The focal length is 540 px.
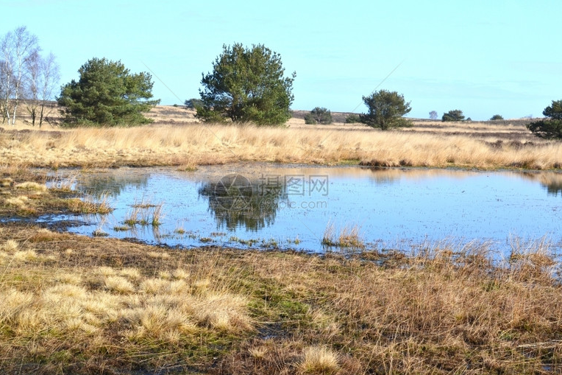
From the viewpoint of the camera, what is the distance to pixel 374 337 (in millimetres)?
5330

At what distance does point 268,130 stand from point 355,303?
74.2 feet

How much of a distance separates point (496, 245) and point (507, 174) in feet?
47.5

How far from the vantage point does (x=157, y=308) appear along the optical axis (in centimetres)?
531

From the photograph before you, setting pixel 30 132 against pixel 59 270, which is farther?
pixel 30 132

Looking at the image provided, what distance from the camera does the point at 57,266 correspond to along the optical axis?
7.09 metres

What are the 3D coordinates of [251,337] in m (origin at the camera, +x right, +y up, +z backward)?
(-0.29, -1.45, -5.22)

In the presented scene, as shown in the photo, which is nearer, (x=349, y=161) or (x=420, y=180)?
(x=420, y=180)

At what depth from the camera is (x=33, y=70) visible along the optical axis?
40.8 m

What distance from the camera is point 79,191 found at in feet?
47.7

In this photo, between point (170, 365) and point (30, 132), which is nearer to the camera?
point (170, 365)

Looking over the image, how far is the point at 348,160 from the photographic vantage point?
2580 cm

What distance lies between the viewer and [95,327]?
5054 mm

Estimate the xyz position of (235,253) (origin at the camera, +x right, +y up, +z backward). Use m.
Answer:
(-0.72, -1.04, -8.58)

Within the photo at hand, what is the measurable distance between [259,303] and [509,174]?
1989cm

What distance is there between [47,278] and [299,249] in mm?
4142

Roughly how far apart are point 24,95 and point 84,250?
36.7 metres

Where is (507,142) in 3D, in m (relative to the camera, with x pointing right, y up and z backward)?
(13.63, 2.70, -32.94)

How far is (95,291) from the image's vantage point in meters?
6.03

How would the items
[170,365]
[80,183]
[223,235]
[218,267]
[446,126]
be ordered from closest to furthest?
[170,365], [218,267], [223,235], [80,183], [446,126]

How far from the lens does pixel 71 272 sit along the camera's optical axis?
681cm

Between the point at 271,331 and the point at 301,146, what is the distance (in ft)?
72.1

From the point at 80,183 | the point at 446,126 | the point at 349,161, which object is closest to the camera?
the point at 80,183
